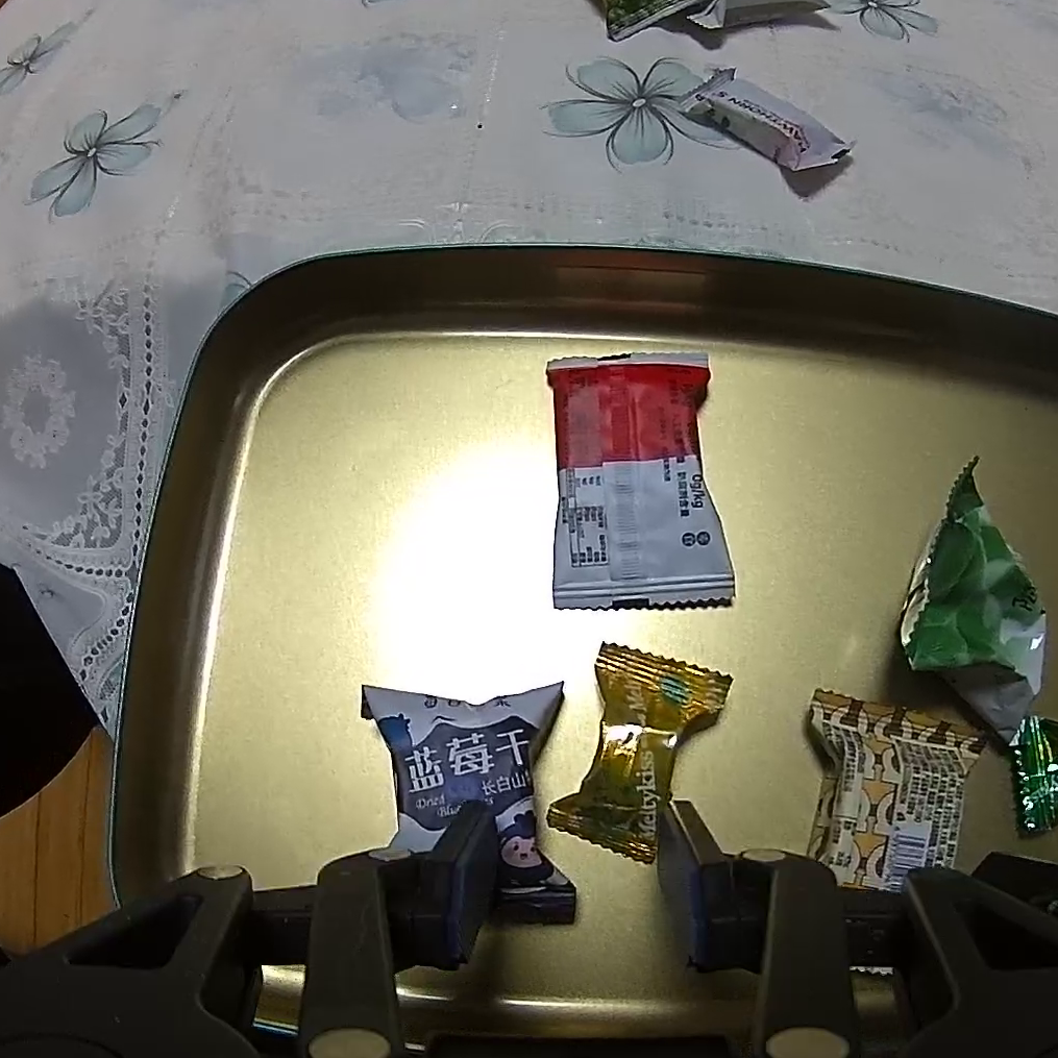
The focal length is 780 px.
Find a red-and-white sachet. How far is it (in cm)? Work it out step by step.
Location: (636, 480)
Endpoints: (558, 483), (705, 479)
Apparent span = sqrt((705 - 558)^2 + (483 - 479)^2) = 147 px
Real span: about 4.0 cm
Distance from the camera = focal length * real span / apparent span = 780 * 4.0 / 147 = 21.2 cm
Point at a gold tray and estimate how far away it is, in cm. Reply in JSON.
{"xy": [178, 542], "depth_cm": 19.3}
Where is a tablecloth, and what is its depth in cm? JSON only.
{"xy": [261, 147], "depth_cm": 25.5}
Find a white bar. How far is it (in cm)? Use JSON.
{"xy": [768, 129], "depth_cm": 24.4}
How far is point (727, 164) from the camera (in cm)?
25.3
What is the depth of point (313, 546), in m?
0.21
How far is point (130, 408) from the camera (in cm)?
25.4
